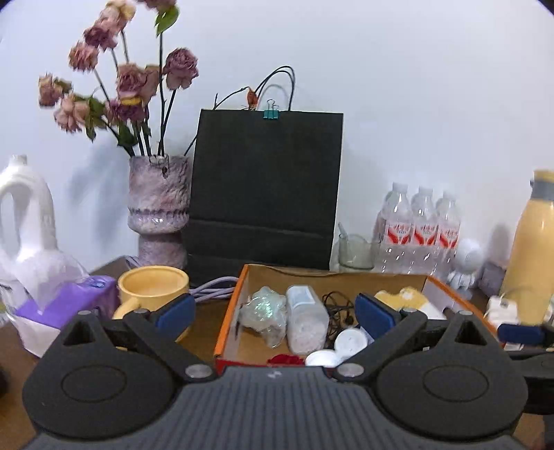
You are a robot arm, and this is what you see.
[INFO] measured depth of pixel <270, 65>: 0.470 meters.
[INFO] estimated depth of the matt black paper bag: 0.424 meters.
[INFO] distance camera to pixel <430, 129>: 0.464 meters.
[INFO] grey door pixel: Not found.
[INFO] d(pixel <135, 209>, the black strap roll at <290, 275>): Black strap roll not visible.
